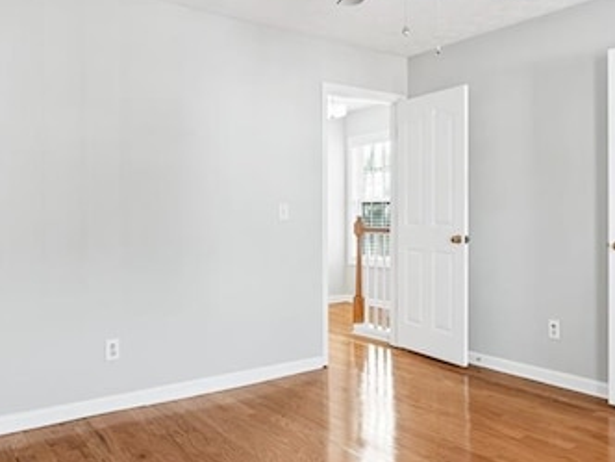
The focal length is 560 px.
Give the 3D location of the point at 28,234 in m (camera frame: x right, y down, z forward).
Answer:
(-1.49, 0.02, 3.05)

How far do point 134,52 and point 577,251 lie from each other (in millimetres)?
3082

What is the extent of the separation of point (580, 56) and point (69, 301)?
137 inches

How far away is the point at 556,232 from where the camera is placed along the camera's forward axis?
376 cm

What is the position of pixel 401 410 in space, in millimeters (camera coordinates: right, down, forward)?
(551, 1052, 3247)

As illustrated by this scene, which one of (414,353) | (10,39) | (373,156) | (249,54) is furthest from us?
(373,156)

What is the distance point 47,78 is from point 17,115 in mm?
266

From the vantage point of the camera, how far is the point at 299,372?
4.10m

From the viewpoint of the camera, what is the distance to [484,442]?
2.77 m

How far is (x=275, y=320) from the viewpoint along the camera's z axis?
4.03 metres

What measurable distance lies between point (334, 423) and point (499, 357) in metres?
1.64

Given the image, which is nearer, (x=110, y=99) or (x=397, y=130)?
(x=110, y=99)

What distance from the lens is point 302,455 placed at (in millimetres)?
2667

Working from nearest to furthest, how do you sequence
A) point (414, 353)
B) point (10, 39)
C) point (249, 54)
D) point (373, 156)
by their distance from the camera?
point (10, 39) → point (249, 54) → point (414, 353) → point (373, 156)

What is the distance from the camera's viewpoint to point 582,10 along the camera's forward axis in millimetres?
3556

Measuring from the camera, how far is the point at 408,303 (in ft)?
15.2

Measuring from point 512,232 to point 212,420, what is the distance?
8.01 feet

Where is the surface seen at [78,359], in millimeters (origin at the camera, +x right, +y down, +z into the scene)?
(-1296, 728, 3223)

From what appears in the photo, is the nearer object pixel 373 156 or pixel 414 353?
pixel 414 353

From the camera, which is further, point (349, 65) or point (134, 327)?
point (349, 65)

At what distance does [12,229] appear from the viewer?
3001 millimetres

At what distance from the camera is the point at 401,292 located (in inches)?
186

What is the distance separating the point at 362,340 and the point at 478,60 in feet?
8.58
